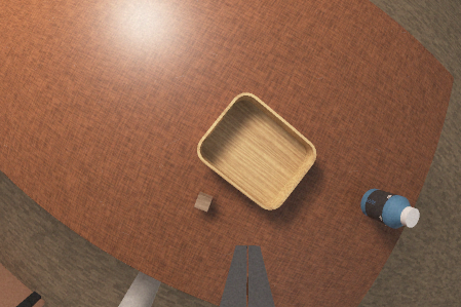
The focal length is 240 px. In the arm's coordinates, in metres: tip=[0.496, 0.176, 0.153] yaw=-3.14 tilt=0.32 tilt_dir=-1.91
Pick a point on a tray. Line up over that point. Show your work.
Tray: pixel (257, 151)
Spot straight below the gripper: (230, 181)
Gap right in the image ≈ 0.041 m
Gap up in the image ≈ 0.042 m
Image right, in the arm's axes = (cos(yaw), sin(yaw)) = (cos(-3.14), sin(-3.14)) = (-1.000, -0.002)
Image up, in the arm's axes = (-sin(yaw), cos(yaw)) = (0.002, -1.000)
Move = gap right × image right + gap up × image up = 0.041 × (-1.000, -0.002) + 0.042 × (0.002, -1.000) = (-0.041, -0.042) m
Goal = tip + move = (0.496, 0.176) + (-0.041, -0.042) = (0.455, 0.134) m
Distance to move = √((-0.041)² + (-0.042)²) = 0.059 m
Lined up before the move (within 0.02 m)? 0.059 ≥ 0.02, so no
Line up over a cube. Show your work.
Cube: pixel (203, 201)
Spot straight below the gripper: (230, 181)
Gap right in the image ≈ -0.039 m
Gap up in the image ≈ -0.033 m
Image right, in the arm's axes = (cos(yaw), sin(yaw)) = (cos(-3.14), sin(-3.14)) = (-1.000, -0.002)
Image up, in the arm's axes = (-sin(yaw), cos(yaw)) = (0.002, -1.000)
Move = gap right × image right + gap up × image up = -0.039 × (-1.000, -0.002) + (-0.033) × (0.002, -1.000) = (0.039, 0.033) m
Goal = tip + move = (0.496, 0.176) + (0.039, 0.033) = (0.535, 0.209) m
Distance to move = √(0.039² + 0.033²) = 0.051 m
Lined up before the move (within 0.02 m)? 0.051 ≥ 0.02, so no
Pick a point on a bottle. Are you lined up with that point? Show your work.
Bottle: pixel (389, 208)
Spot straight below the gripper: (230, 181)
Gap right in the image ≈ 0.239 m
Gap up in the image ≈ -0.040 m
Image right, in the arm's axes = (cos(yaw), sin(yaw)) = (cos(-3.14), sin(-3.14)) = (-1.000, -0.002)
Image up, in the arm's axes = (-sin(yaw), cos(yaw)) = (0.002, -1.000)
Move = gap right × image right + gap up × image up = 0.239 × (-1.000, -0.002) + (-0.040) × (0.002, -1.000) = (-0.239, 0.040) m
Goal = tip + move = (0.496, 0.176) + (-0.239, 0.040) = (0.257, 0.216) m
Distance to move = √((-0.239)² + 0.040²) = 0.242 m
Lined up (within 0.02 m)? 0.242 ≥ 0.02, so no
